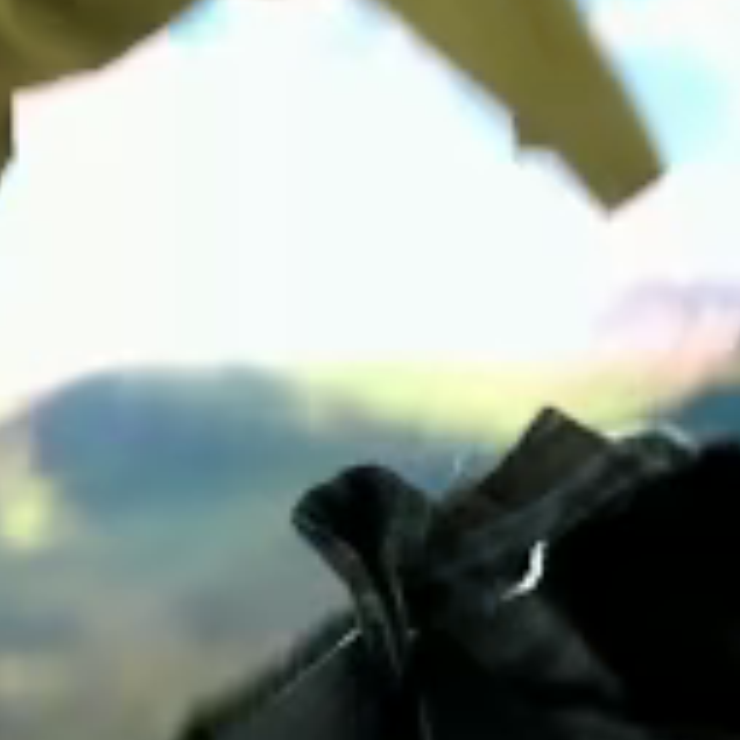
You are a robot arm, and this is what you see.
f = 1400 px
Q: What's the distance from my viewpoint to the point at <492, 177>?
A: 59.9 centimetres
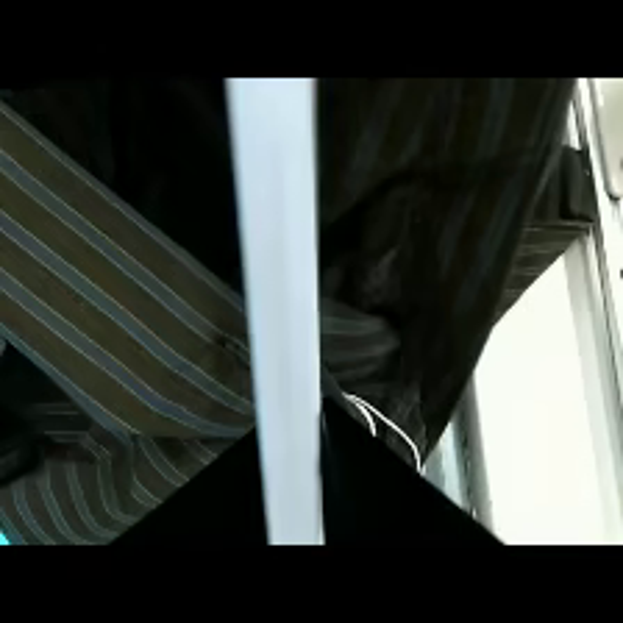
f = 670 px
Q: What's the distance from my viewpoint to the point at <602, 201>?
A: 33.6 centimetres
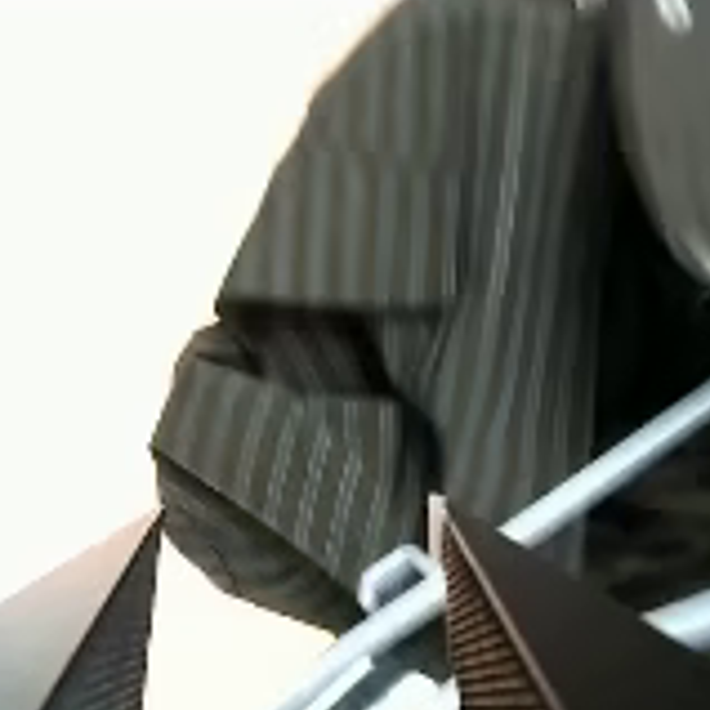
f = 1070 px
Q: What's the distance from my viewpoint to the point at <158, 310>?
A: 40.6 centimetres
